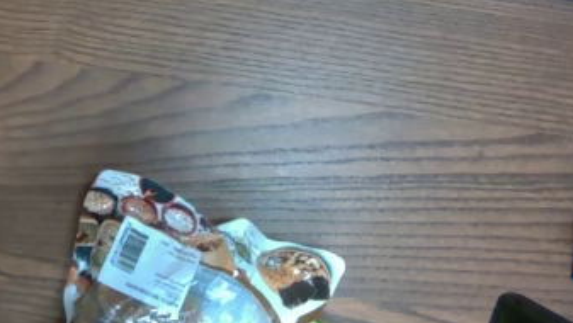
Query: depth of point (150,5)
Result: 0.341 m.
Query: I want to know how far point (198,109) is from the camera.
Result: 0.345 m.
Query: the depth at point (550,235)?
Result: 0.385 m.
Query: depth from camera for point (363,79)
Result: 0.366 m.
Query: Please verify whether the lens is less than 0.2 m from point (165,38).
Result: No.
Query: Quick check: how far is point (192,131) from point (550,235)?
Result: 0.235 m.
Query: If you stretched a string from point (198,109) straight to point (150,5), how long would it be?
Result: 0.074 m.
